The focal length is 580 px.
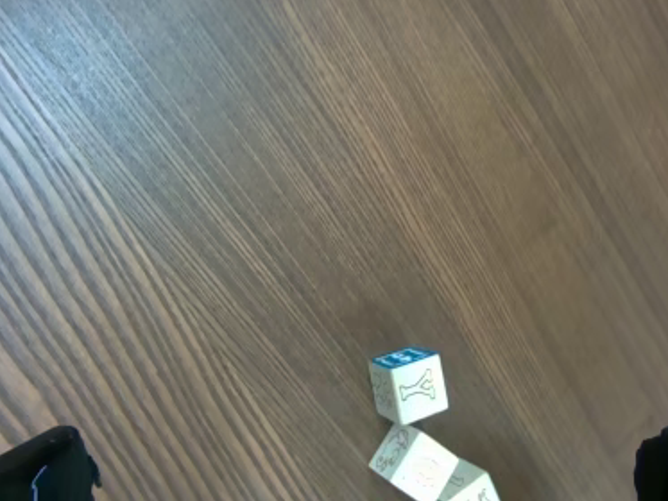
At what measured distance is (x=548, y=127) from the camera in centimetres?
37.4

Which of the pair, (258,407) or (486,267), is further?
(486,267)

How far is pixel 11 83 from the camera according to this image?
0.261 meters

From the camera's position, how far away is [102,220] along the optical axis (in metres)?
0.273

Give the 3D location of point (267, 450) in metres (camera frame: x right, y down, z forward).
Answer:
(-0.033, 0.102, 0.298)

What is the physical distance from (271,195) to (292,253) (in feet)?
0.104

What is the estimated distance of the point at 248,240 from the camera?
29.7 cm

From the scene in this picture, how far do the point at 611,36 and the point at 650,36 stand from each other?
41 millimetres

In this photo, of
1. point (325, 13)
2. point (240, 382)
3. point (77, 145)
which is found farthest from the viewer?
point (325, 13)

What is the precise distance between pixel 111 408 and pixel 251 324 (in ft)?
0.243

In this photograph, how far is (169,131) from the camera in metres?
0.285

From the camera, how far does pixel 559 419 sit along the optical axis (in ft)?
1.215

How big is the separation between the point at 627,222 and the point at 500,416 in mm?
168

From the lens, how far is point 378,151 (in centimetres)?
32.6

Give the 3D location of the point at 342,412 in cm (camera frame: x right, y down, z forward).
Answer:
(0.5, 8.8, 31.4)

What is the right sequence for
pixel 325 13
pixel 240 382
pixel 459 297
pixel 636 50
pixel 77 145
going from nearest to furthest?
pixel 77 145, pixel 240 382, pixel 325 13, pixel 459 297, pixel 636 50

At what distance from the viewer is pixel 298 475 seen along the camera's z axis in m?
0.304

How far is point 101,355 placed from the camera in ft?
0.891

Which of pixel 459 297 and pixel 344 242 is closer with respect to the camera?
pixel 344 242

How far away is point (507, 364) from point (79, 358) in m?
0.240

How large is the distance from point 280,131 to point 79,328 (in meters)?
0.135

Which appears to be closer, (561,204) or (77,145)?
(77,145)

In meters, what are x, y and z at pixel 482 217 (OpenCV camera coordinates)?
(0.091, -0.020, 0.352)
